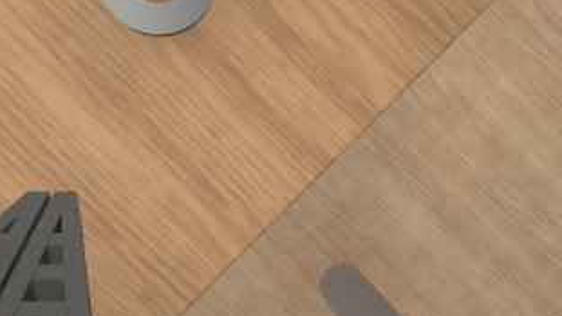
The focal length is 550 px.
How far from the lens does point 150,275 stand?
323 millimetres

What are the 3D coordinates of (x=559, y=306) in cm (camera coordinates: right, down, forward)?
(56.4, 30.0, 124.1)

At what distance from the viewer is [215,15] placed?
30.8cm

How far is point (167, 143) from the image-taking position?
1.029 ft

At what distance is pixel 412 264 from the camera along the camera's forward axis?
116.9 centimetres

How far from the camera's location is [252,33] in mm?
313

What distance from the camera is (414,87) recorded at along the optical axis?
1.116m

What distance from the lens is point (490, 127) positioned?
1157mm

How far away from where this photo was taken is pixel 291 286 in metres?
1.129

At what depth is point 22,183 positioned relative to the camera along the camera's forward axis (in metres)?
0.302
